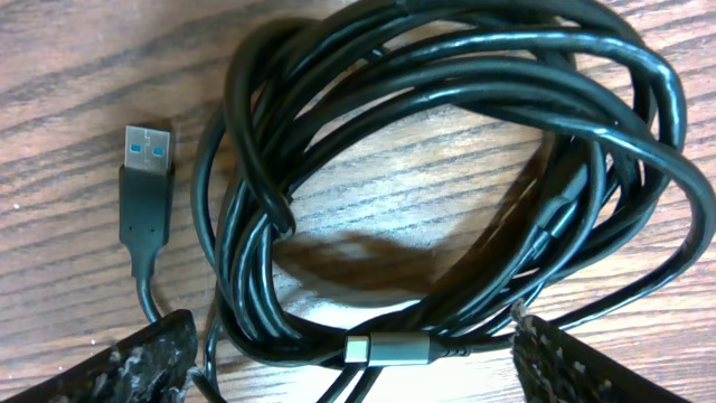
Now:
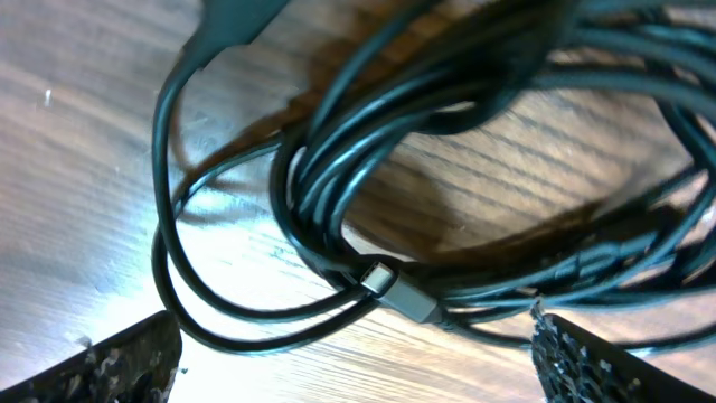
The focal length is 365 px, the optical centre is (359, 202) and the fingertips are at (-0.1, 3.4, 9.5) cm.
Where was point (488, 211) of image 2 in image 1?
[442, 227]
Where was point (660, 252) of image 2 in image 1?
[599, 182]
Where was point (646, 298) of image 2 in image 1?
[626, 225]
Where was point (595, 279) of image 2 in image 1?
[572, 231]
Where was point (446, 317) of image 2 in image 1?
[452, 345]
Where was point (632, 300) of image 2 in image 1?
[617, 234]
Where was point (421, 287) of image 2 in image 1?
[409, 335]
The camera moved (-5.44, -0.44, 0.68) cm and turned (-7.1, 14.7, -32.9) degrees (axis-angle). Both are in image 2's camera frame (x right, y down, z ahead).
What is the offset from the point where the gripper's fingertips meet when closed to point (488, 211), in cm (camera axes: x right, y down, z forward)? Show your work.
Same point in image 1: (442, 227)
Lens distortion: small
With the camera's turn undone = (442, 227) rotated by (7.1, -14.7, 32.9) degrees = (338, 198)
Shift in x = 338 - 488 = -150 px
Pixels from centre = 338 - 359 = -21 px
Depth = (focal length * move right - pixels from centre * move ahead) / shift = (365 * (-5.44) - (-21) * 0.68) / (-150) = (-1985.6 - (-14.28)) / (-150) = -1971.32 / (-150) = 13.1 cm
Right of the camera = (x - centre x) * depth / focal length = (488 - 359) * 13.1 / 365 = 4.6 cm
Down from the camera = (y - centre y) * depth / focal length = (211 - 202) * 13.1 / 365 = 0.3 cm
From the fingertips = (right, down, depth) - fingertips = (4.6, 0.3, 13.1) - (-0.1, 3.4, 9.5) = (4.7, -3.1, 3.6) cm
Is that point where the fingertips would close? no
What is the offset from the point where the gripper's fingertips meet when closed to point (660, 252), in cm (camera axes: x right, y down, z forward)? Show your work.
Same point in image 1: (599, 182)
Lens distortion: small
With the camera's turn undone = (599, 182) rotated by (7.1, -14.7, 32.9) degrees = (474, 237)
Shift in x = 474 - 660 = -186 px
Pixels from centre = 474 - 359 = 115 px
Depth = (focal length * move right - pixels from centre * move ahead) / shift = (365 * (-5.44) - 115 * 0.68) / (-186) = (-1985.6 - 78.2) / (-186) = -2063.8 / (-186) = 11.1 cm
Right of the camera ≈ 9.3 cm
Down from the camera ≈ 1.6 cm
From the fingertips = (right, down, depth) - fingertips = (9.3, 1.6, 11.1) - (-0.1, 3.4, 9.5) = (9.4, -1.8, 1.6) cm
Is that point where the fingertips would close? no
